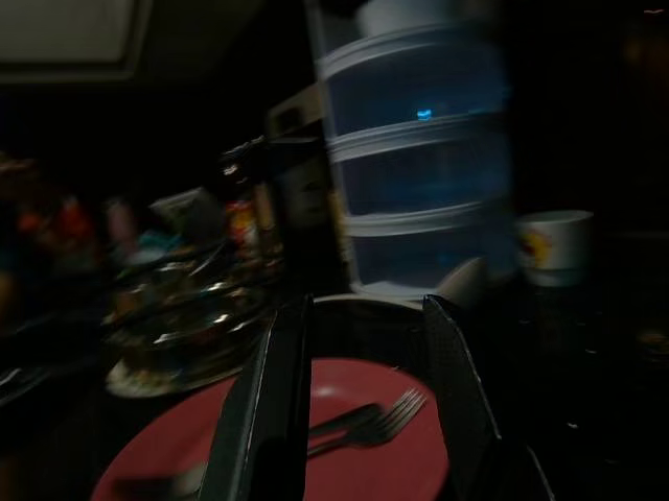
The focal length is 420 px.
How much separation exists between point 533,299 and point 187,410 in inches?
14.71

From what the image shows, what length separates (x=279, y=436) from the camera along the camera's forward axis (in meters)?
0.066

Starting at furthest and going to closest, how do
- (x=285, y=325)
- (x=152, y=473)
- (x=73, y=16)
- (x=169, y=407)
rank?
(x=73, y=16) → (x=169, y=407) → (x=152, y=473) → (x=285, y=325)

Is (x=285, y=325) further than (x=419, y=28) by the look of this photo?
No

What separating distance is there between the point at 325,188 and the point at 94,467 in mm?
599

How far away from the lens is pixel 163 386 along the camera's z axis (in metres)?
0.399

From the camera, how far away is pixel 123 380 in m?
0.426

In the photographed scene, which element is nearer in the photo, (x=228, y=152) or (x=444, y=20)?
(x=444, y=20)

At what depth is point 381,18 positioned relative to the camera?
0.512 m

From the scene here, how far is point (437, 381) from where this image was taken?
95 mm

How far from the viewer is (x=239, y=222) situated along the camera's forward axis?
1.029 metres

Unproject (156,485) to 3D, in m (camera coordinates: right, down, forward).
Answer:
(-0.106, 0.151, 0.249)

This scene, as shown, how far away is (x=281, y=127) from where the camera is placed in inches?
44.30

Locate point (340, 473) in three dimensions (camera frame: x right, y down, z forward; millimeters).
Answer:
(5, 137, 239)

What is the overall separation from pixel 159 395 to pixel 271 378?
1.221 feet

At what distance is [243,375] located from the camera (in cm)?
8.0

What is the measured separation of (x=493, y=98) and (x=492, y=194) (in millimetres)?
122

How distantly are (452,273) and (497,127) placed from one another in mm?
205

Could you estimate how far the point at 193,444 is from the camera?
0.286 metres

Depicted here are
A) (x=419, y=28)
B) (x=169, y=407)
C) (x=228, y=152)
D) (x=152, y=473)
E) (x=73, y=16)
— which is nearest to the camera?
(x=152, y=473)

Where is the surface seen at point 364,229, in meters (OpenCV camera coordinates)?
(0.041, -0.010, 0.542)

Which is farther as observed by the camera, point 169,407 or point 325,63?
point 325,63

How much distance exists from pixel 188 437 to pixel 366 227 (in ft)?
1.068
